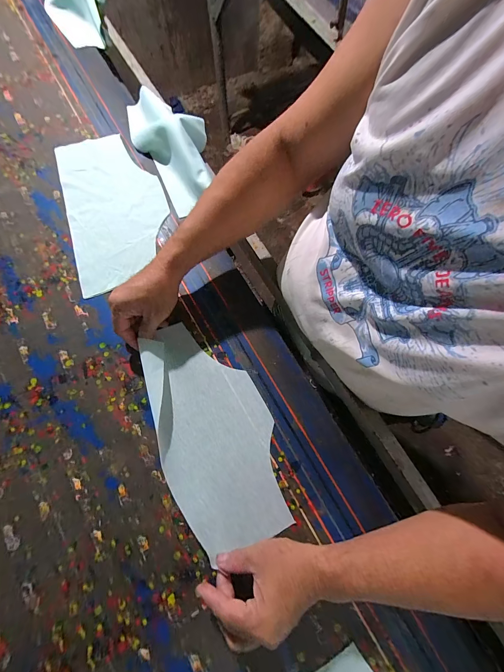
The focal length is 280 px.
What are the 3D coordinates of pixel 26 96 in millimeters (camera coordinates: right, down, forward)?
(-483, -513, 594)

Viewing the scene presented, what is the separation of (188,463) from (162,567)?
0.137 metres

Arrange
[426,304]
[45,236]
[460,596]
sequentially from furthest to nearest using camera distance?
[45,236] → [460,596] → [426,304]

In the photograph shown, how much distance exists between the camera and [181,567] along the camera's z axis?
0.379 m

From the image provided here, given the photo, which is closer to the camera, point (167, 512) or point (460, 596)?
point (460, 596)

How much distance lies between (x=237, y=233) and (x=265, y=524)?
42.6 cm

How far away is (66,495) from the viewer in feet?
1.293

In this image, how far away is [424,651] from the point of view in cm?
36.7

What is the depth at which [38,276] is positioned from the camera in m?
0.484

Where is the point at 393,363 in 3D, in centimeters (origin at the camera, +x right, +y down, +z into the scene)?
(14.6, 2.8, 28.7)

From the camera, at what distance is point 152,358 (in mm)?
425

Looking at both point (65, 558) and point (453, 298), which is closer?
point (453, 298)

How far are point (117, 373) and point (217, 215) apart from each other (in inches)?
11.35

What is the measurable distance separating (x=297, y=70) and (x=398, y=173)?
2.385 metres

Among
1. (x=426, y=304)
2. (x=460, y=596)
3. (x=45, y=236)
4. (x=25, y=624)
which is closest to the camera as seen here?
(x=426, y=304)

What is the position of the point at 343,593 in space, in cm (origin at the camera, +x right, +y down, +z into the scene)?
(10.5, 29.4, 31.6)

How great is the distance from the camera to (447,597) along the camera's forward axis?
283 millimetres

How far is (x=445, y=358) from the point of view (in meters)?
0.233

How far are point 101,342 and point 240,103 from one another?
208.3cm

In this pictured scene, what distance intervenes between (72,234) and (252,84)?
1.985m

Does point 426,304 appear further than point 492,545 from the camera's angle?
No

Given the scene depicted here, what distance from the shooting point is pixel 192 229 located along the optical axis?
1.296 feet

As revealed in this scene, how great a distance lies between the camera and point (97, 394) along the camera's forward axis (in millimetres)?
432
